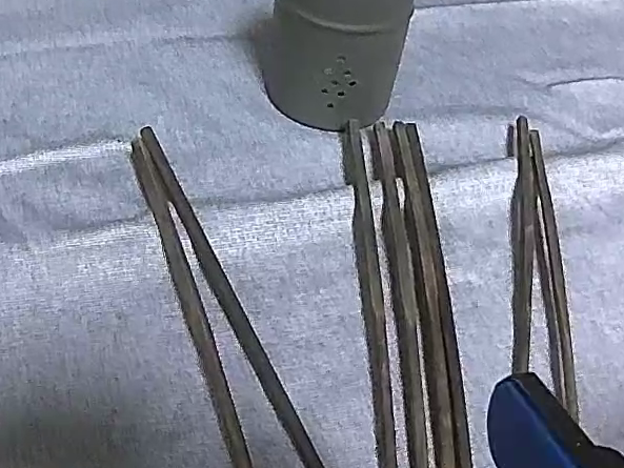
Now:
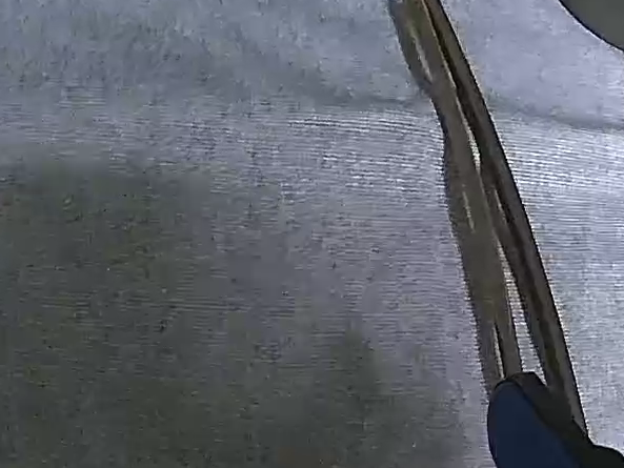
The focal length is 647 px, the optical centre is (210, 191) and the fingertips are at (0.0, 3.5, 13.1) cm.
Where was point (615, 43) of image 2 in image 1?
[328, 128]
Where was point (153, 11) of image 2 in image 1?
out of view
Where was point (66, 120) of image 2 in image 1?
out of view
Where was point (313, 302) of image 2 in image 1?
[77, 356]
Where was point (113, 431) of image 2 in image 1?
out of view
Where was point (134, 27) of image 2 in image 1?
out of view
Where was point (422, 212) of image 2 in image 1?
[149, 287]
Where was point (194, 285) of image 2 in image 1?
[2, 359]
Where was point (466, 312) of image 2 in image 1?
[188, 345]
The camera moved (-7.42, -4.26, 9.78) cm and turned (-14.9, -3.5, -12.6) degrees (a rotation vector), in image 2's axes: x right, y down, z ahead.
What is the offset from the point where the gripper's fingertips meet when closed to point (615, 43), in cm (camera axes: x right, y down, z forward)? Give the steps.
Match in image 1: (328, 128)
Lens distortion: too large to triangulate
Depth by eye ≈ 24.0 cm
Right of the camera ≈ 17.9 cm
Down from the camera ≈ -6.6 cm
Offset = (right, down, depth) - fingertips = (17.9, -6.6, 24.0) - (0.0, 3.5, 13.1) = (17.9, -10.1, 10.9) cm
Between the fingers? no
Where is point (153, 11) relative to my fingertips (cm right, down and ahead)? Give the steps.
Match in image 1: out of view, so can't triangulate
Depth by eye ≈ 21.4 cm
Right of the camera ≈ -2.0 cm
Down from the camera ≈ -6.2 cm
Offset = (right, down, depth) - fingertips = (-2.0, -6.2, 21.4) - (0.0, 3.5, 13.1) = (-2.0, -9.7, 8.3) cm
Between the fingers? no
